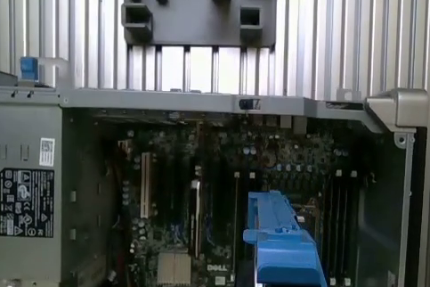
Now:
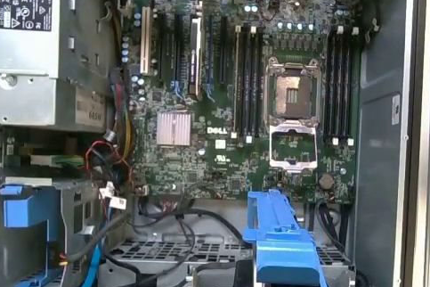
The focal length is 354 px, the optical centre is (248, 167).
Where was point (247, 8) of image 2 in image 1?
[245, 151]
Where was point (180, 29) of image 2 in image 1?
[179, 170]
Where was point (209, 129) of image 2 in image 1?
[209, 267]
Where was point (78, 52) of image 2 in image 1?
[80, 235]
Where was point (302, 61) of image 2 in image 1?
[301, 199]
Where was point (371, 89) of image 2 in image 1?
[368, 239]
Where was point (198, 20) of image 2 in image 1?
[197, 185]
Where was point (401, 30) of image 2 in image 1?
[397, 220]
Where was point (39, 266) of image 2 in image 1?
out of view
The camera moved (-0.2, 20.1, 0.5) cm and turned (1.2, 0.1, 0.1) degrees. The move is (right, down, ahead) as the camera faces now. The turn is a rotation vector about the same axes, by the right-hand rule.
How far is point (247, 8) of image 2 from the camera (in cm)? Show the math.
Same point in image 1: (245, 151)
Lens distortion: small
With the camera's turn undone = (245, 151) rotated by (-1.2, -0.1, -0.1) degrees = (244, 158)
Shift in y = 158 − 8 = 150 px
Pixels from centre = 158 − 167 = -9 px
Depth = (focal length × move down − pixels from centre × move ahead) / shift = (354 × 20.1 − (-9) × 0.5) / 150 = (7115.4 − (-4.5)) / 150 = 7119.9 / 150 = 47.5 cm
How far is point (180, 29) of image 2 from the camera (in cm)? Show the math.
Same point in image 1: (179, 170)
Lens distortion: small
With the camera's turn undone = (179, 170) rotated by (-1.2, -0.1, -0.1) degrees = (178, 178)
Shift in y = 178 − 29 = 149 px
Pixels from centre = 178 − 167 = 11 px
Depth = (focal length × move down − pixels from centre × move ahead) / shift = (354 × 20.1 − 11 × 0.5) / 149 = (7115.4 − 5.5) / 149 = 7109.9 / 149 = 47.7 cm
